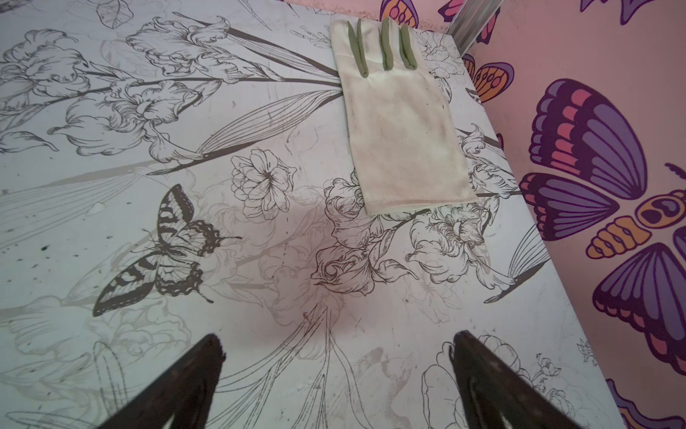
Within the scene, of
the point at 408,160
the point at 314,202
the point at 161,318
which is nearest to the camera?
the point at 161,318

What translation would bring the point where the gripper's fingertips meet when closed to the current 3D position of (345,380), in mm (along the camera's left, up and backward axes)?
(-5, -61, -75)

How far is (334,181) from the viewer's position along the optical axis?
0.23 m

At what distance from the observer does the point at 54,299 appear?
147 millimetres

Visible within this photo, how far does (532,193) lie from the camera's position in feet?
1.09

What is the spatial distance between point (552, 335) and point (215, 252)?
30.9 cm

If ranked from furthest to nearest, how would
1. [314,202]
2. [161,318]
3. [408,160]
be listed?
[408,160] → [314,202] → [161,318]

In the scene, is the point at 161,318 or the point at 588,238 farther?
the point at 588,238

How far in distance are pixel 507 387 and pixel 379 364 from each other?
0.423 feet

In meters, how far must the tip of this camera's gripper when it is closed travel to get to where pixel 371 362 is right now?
0.10

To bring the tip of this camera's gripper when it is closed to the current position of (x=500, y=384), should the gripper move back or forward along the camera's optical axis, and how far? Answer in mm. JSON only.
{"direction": "back", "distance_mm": 25}

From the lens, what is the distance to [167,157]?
0.646 ft

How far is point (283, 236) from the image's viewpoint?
0.20 m

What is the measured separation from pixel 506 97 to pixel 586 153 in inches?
5.19

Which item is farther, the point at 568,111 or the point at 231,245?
the point at 568,111

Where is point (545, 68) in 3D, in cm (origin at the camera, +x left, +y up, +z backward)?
(-26.5, 16.9, -30.6)

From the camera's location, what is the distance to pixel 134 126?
200 mm

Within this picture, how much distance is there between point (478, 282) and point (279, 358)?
0.614 feet

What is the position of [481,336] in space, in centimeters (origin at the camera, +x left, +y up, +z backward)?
(-12.5, -10.2, -20.9)

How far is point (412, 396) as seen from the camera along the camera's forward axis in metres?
0.18

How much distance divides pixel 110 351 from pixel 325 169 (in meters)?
0.19

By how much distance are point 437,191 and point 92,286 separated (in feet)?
0.93

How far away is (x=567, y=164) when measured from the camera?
29.0 centimetres

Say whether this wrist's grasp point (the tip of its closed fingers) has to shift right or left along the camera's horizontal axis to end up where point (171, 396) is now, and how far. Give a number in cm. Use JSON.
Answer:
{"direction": "left", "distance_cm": 4.8}

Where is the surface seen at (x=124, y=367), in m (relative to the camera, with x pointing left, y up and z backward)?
(0.128, -0.087, -0.144)

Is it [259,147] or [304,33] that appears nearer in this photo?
[259,147]

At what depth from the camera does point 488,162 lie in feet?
0.97
